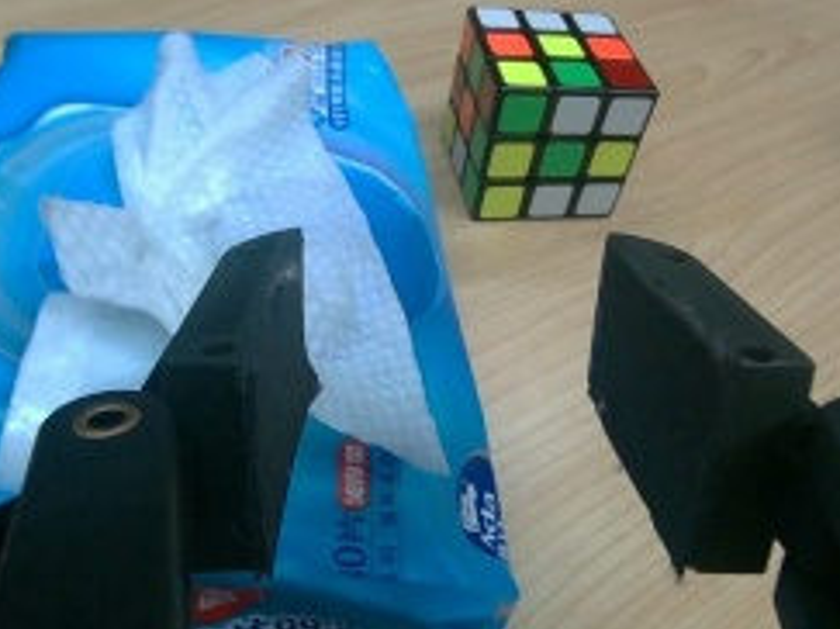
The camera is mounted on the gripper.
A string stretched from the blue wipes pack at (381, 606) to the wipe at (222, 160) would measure 4.2 inches.
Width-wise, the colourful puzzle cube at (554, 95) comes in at 2.8 inches.
